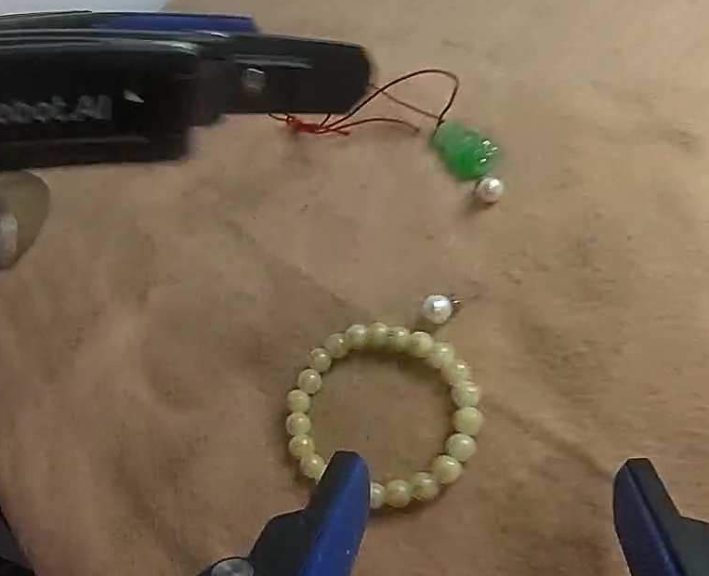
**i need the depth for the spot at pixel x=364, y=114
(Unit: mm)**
about 244 millimetres

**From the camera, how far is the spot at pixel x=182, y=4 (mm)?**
about 436 millimetres

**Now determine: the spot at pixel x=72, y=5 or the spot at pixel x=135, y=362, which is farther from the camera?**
the spot at pixel x=72, y=5

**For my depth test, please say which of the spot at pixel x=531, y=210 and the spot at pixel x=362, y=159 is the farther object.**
the spot at pixel x=362, y=159

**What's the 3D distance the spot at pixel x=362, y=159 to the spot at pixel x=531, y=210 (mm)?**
about 77 millimetres

